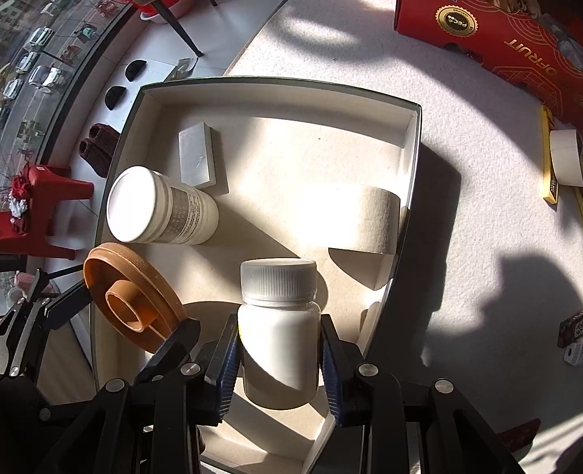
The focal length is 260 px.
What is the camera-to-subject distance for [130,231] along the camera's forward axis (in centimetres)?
10.6

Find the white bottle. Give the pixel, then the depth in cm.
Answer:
[277,333], 9.1 cm

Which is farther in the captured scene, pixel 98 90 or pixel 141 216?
pixel 98 90

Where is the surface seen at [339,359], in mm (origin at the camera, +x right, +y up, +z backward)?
(17, -42, -81)

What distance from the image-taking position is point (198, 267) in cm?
17.3

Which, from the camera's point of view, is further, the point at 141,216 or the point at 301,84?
the point at 301,84

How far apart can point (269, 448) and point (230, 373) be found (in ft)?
0.511

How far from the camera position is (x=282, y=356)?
3.59 inches

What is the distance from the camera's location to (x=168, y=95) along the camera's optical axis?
16.6cm

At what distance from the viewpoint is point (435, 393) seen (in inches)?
2.32

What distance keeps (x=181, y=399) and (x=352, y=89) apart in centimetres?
16.5

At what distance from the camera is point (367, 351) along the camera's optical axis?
12.6cm

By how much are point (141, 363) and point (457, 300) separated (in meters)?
0.266

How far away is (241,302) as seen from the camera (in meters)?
0.167

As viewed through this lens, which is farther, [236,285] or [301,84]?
[236,285]

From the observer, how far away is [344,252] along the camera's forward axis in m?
0.158

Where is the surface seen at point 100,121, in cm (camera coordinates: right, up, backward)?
(-92.5, 59.6, -90.2)

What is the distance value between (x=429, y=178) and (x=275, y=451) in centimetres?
24.9
